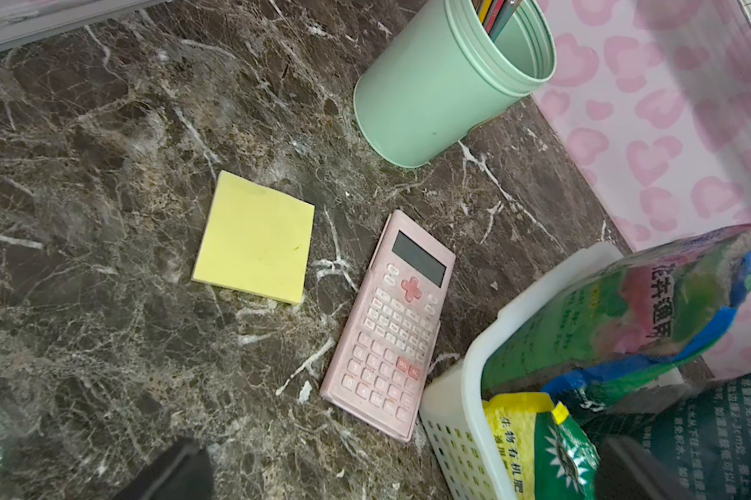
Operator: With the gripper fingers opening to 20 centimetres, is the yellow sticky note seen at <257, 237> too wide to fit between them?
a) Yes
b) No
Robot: b
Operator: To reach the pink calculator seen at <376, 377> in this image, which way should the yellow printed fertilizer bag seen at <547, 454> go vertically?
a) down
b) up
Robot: b
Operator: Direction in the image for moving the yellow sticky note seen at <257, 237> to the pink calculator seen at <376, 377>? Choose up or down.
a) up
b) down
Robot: b
